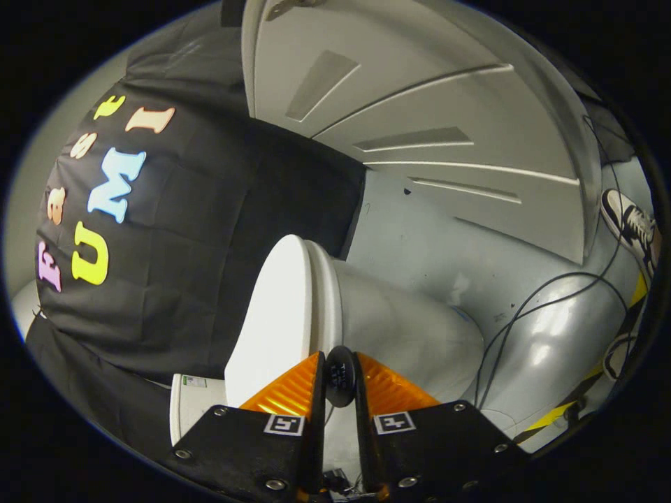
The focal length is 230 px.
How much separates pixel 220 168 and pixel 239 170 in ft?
0.288

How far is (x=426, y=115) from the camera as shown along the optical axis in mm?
150

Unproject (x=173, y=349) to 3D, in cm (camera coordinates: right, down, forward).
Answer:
(-80.5, 54.0, 81.7)

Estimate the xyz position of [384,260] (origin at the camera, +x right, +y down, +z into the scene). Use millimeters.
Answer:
(176, 39, 818)

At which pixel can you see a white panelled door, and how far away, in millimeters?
[432,119], 151 millimeters

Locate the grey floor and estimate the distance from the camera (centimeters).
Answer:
(446,237), 61.6 centimeters

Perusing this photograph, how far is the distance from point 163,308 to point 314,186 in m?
0.980

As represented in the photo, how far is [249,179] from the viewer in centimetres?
91.3

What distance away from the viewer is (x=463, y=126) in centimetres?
13.7

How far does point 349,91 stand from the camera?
0.153 meters

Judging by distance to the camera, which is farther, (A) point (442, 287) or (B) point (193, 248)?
(B) point (193, 248)

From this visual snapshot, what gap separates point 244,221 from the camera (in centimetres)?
93.5

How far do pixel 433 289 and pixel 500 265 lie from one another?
0.216 m

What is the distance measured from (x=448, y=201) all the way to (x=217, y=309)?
1.012m

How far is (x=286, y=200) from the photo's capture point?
1.000 meters

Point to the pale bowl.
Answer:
(411, 335)

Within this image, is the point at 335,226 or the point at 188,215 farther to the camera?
the point at 335,226

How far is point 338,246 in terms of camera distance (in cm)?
112.4

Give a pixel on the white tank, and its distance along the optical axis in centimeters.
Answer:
[194, 409], 29.5 centimeters

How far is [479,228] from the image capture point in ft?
1.715

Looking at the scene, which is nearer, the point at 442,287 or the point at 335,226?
the point at 442,287

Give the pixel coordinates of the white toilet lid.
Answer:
[278, 314]
